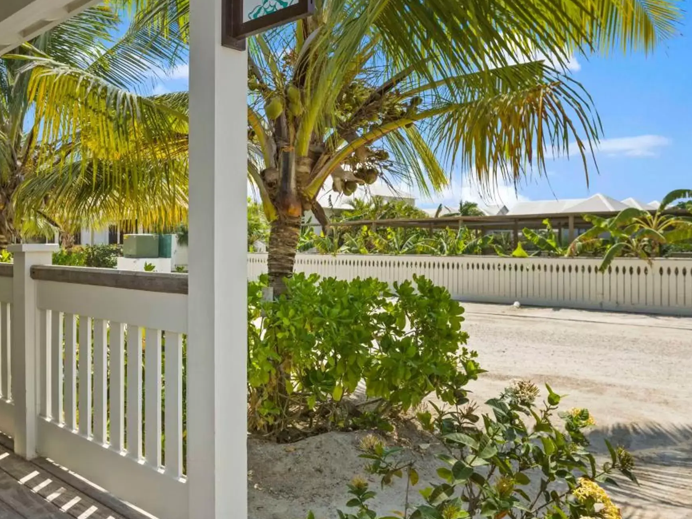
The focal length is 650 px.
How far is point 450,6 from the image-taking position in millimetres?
3415

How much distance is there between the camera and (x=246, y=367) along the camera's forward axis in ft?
7.39

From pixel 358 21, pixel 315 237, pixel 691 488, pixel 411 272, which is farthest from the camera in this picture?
pixel 315 237

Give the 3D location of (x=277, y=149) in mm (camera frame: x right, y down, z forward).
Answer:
(-479, -754, 4419)

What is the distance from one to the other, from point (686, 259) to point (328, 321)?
1030 centimetres

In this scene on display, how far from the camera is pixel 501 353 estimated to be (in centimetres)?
808

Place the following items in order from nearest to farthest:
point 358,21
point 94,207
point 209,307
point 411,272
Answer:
1. point 209,307
2. point 358,21
3. point 94,207
4. point 411,272

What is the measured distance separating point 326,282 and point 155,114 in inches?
67.8

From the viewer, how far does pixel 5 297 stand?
3266mm

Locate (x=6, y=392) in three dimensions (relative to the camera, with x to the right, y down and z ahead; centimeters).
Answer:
(-187, 74, 335)

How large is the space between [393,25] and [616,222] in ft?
33.4

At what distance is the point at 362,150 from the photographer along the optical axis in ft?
15.3

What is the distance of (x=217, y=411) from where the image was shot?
2.13 meters

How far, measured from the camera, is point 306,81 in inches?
155

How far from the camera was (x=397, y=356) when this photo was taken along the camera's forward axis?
12.8 feet

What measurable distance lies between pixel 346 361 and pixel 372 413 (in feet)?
2.41

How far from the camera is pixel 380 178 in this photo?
5511 millimetres

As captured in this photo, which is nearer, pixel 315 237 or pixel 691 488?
pixel 691 488

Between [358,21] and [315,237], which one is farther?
[315,237]

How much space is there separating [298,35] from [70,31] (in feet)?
14.6

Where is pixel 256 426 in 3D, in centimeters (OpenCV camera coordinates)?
(-59, 107, 414)

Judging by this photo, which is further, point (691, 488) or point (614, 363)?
point (614, 363)

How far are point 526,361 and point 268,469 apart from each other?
457cm
